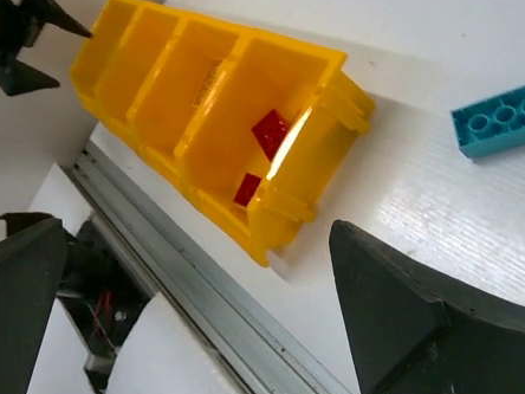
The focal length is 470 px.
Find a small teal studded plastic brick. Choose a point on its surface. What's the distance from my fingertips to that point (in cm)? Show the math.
Where the fingertips would meet: at (195, 231), depth ≈ 14.9 cm
Small teal studded plastic brick: at (519, 116), depth ≈ 30.2 cm
Ahead = object depth − fingertip depth = 30.2 − 14.9 = 15.3 cm
Right of the fingertips ≈ 20.7 cm
Down from the fingertips ≈ -5.5 cm
Straight-line distance = √(ahead² + right² + down²) = √(15.3² + 20.7² + (-5.5)²) = 26.3 cm
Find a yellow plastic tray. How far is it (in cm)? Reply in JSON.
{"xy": [177, 81], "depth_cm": 53.8}
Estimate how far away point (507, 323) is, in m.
0.07
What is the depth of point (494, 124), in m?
0.31
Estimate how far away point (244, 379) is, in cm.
41.2
